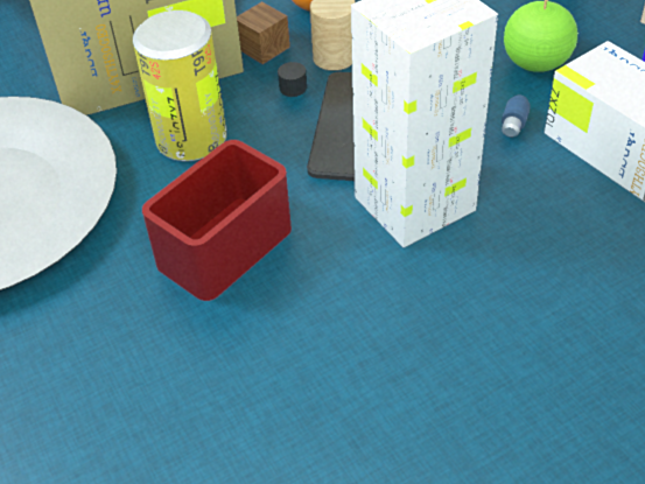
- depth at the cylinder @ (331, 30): 0.90 m
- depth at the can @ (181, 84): 0.78 m
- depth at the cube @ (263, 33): 0.92 m
